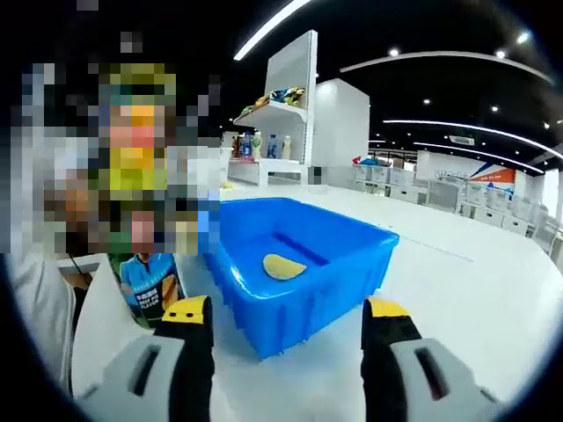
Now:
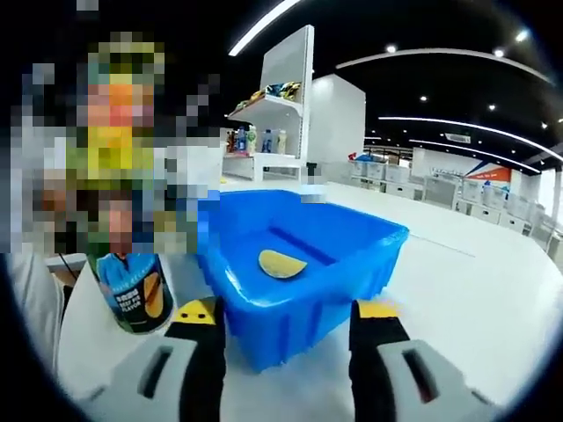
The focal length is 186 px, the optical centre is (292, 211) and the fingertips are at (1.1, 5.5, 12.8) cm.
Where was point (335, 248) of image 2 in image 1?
[331, 251]
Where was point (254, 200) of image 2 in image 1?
[258, 207]
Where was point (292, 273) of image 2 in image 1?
[292, 275]
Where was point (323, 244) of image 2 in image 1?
[320, 248]
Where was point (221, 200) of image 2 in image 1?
[226, 206]
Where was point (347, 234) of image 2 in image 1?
[339, 239]
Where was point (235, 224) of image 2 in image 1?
[241, 229]
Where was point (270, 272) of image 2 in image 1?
[273, 275]
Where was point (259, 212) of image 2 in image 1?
[262, 218]
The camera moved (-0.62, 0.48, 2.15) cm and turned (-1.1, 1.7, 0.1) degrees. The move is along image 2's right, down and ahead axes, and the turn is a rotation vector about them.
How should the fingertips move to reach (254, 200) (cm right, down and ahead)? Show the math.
Match in image 1: (258, 207)
Lens distortion: small
Without the rotation = (258, 207) rotated by (1.1, -1.7, -0.1) degrees = (252, 203)
Shift in y = 203 - 200 = 3 px, too small to triangulate
Estimated depth ≈ 29.0 cm
Right of the camera ≈ -5.9 cm
Down from the camera ≈ -1.9 cm
Offset = (right, down, depth) - fingertips = (-5.9, -1.9, 29.0) - (1.1, 5.5, 12.8) = (-7.0, -7.4, 16.2) cm
Is that point where the fingertips would close? no
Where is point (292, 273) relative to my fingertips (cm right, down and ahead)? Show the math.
Match in image 1: (292, 275)
Lens distortion: small
Without the rotation = (292, 275) rotated by (1.1, -1.7, -0.1) degrees = (287, 271)
Shift in x = 287 - 292 = -5 px, too small to triangulate
Estimated depth ≈ 18.6 cm
Right of the camera ≈ 0.0 cm
Down from the camera ≈ 6.5 cm
Offset = (right, down, depth) - fingertips = (0.0, 6.5, 18.6) - (1.1, 5.5, 12.8) = (-1.1, 1.0, 5.8) cm
Is that point where the fingertips would close? no
